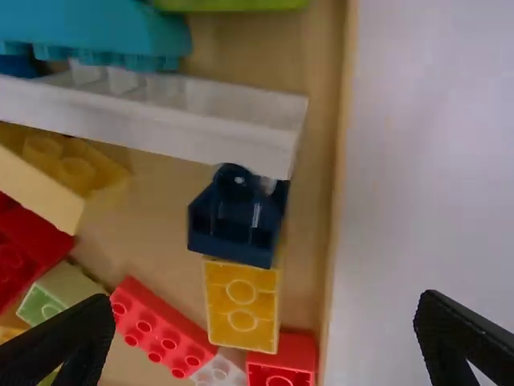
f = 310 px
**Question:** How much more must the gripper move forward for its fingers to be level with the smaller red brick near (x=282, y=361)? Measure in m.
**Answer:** I'd say 0.03 m.

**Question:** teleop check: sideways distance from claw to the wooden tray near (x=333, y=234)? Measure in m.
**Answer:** Estimate: 0.03 m right.

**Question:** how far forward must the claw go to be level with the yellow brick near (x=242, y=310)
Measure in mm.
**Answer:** Roughly 31 mm ahead of the tips.

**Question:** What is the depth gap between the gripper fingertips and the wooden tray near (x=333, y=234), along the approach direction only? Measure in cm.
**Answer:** Roughly 5 cm ahead of the tips.

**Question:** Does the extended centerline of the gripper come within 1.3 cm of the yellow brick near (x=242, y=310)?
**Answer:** no

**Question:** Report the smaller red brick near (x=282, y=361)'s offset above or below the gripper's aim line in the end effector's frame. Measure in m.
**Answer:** Go 0.06 m down.

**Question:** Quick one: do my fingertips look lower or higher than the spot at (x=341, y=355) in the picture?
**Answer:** The fingertips are higher in the picture.

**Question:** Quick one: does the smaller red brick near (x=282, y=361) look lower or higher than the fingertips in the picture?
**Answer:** In the picture, the smaller red brick near (x=282, y=361) appears lower than the fingertips.

